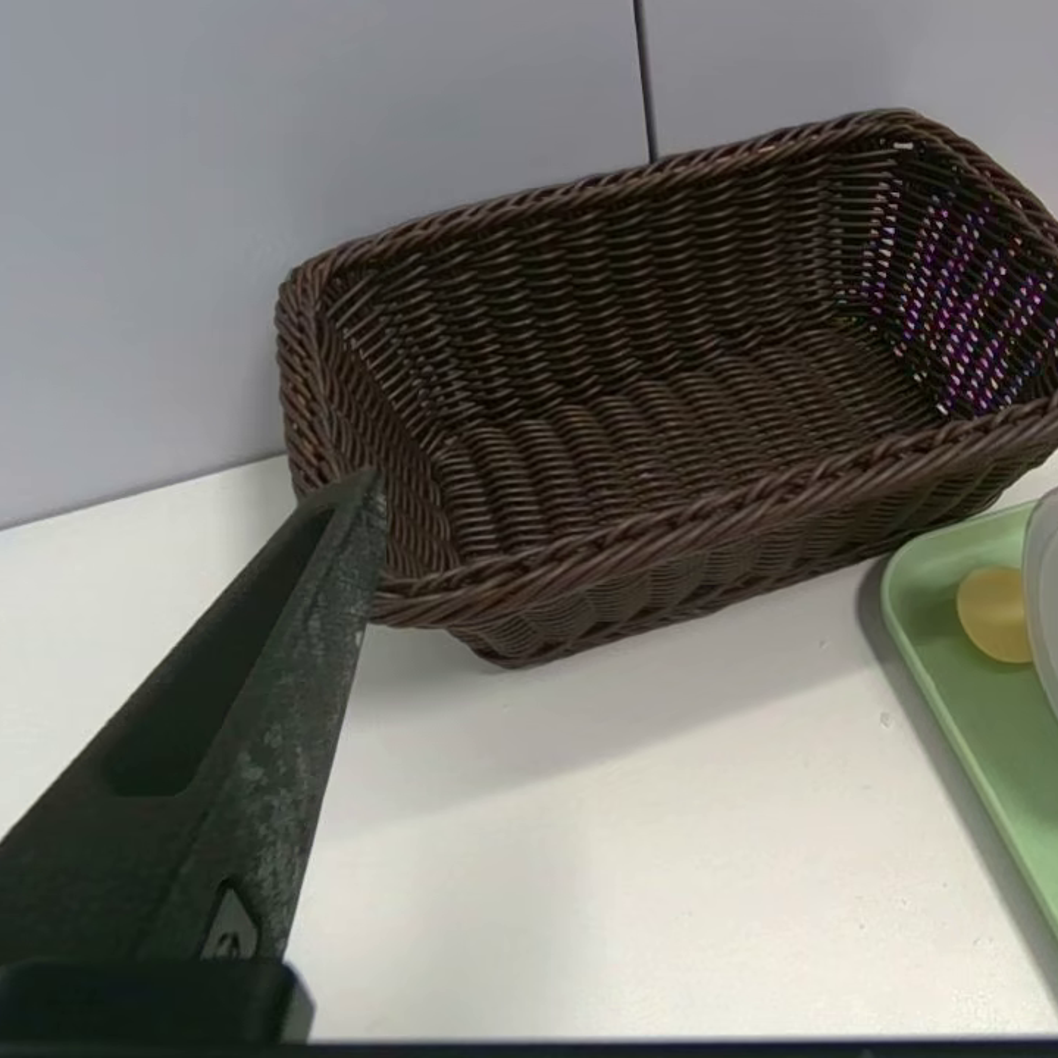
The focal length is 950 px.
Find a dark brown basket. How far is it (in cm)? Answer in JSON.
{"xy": [698, 369], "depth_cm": 46.9}
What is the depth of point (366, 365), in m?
0.405
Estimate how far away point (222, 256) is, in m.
0.391
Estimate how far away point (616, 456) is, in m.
0.436
